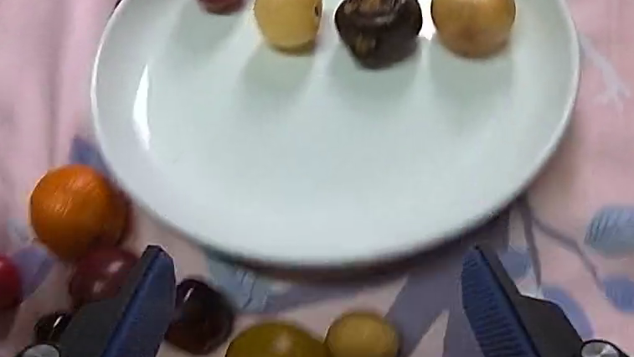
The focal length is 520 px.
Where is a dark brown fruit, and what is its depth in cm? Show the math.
Location: (378, 25)
Edge pixels: (344, 44), (419, 6)
Span in pixels = √((419 − 344)² + (44 − 6)²) = 84 px
Actual span ≈ 4.4 cm
Depth = focal length × actual span / span in pixels = 520 × 4.4 / 84 = 27.2 cm
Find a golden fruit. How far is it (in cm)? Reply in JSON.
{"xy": [471, 13], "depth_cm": 24.8}
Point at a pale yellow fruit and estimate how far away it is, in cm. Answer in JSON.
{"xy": [289, 13], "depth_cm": 26.7}
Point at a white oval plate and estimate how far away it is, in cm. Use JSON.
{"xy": [328, 162], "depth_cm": 24.1}
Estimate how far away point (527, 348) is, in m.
0.080
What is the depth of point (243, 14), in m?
0.308
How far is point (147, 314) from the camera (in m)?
0.097
